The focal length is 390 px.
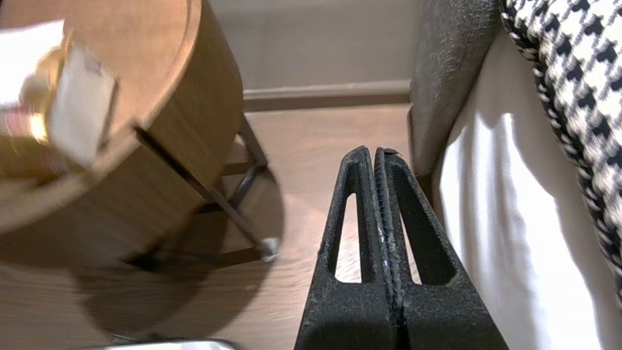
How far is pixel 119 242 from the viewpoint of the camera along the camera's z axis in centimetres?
43.5

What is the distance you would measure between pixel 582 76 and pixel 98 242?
44.9 cm

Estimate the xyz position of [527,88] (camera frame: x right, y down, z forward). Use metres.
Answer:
(0.202, -0.080, 0.353)

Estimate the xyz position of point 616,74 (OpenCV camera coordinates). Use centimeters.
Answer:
(18.1, -6.0, 22.0)

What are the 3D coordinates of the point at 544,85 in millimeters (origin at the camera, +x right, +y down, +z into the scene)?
(169, -65, 273)

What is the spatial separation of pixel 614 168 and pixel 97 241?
44.6cm

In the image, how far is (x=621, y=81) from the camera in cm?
21.7

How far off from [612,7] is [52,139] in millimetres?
404

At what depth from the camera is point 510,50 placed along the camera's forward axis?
36.9 centimetres

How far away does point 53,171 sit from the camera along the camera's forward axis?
1.146 ft

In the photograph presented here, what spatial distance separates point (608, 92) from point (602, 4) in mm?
61

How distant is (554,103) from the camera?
10.35 inches

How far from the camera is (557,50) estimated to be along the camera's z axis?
0.26m

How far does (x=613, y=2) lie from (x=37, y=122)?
40.9 cm

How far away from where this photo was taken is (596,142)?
0.742 ft

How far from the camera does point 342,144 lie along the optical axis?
104.0 centimetres

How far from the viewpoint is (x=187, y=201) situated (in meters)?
0.47
